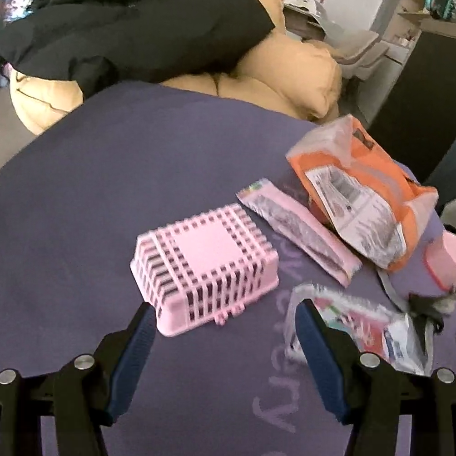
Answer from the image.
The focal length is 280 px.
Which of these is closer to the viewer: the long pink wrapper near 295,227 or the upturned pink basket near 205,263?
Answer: The upturned pink basket
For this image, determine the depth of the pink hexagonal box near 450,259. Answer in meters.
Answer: 0.217 m
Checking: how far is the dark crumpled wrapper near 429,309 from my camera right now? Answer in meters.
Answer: 0.178 m
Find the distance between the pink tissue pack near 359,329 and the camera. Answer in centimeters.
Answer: 17.1 cm
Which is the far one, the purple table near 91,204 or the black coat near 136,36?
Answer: The black coat
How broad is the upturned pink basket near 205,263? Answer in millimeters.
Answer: 81 mm
